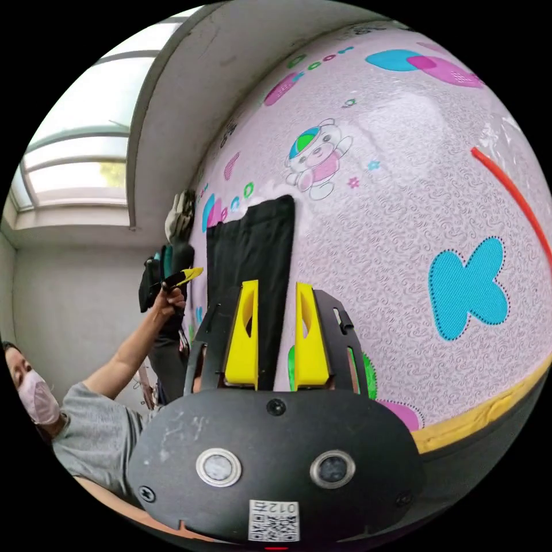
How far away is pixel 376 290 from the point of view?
0.512 feet

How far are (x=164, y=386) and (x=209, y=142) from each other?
1.257m

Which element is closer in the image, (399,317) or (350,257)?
(399,317)

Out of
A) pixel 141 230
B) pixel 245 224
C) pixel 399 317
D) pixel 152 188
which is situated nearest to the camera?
pixel 399 317

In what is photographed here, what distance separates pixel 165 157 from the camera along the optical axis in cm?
67.8

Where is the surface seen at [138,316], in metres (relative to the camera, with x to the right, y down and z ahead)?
(-1.816, 0.471, 1.596)

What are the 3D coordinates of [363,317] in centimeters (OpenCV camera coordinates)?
(9.8, 4.2, 16.6)

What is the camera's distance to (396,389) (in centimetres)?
12.5

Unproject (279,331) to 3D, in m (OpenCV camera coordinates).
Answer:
(0.003, 0.087, 0.265)

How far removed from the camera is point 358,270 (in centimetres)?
17.3

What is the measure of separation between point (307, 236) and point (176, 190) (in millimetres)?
1307

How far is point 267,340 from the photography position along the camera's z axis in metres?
0.279

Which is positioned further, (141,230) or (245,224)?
(141,230)

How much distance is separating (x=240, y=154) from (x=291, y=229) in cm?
38.3

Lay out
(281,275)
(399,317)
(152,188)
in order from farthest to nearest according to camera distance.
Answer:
(152,188) > (281,275) > (399,317)

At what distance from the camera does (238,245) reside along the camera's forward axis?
0.351 meters

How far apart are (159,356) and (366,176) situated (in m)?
0.850

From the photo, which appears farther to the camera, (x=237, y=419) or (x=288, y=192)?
(x=288, y=192)

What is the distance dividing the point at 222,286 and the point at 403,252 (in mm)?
387

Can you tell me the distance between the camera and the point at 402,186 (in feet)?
0.417

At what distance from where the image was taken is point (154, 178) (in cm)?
80.0

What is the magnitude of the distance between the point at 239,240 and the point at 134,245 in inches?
86.35

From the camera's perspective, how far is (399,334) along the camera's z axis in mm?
134
